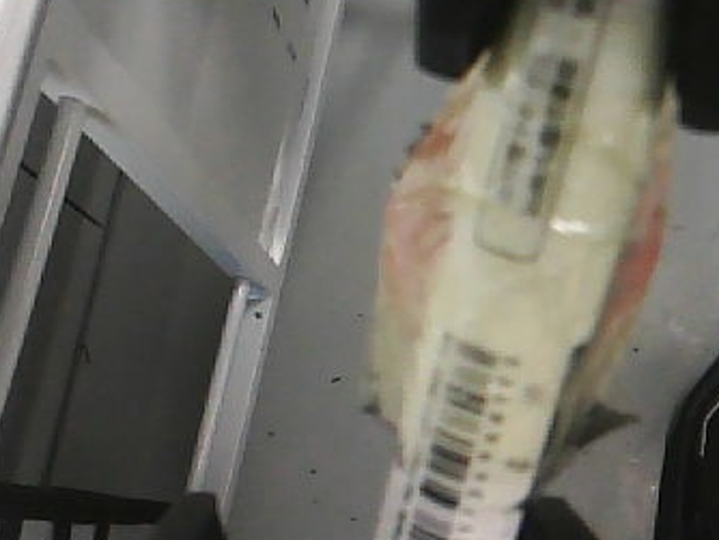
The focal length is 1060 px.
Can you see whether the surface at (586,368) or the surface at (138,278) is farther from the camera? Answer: the surface at (138,278)
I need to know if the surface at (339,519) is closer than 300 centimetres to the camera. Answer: yes
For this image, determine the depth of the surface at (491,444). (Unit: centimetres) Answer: 9.2 centimetres
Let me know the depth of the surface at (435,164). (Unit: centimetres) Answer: 9.3 centimetres
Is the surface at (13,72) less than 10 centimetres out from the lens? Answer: no
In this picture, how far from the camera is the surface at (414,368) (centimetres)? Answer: 9.5 centimetres
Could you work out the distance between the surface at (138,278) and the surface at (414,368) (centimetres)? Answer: 104.3 centimetres
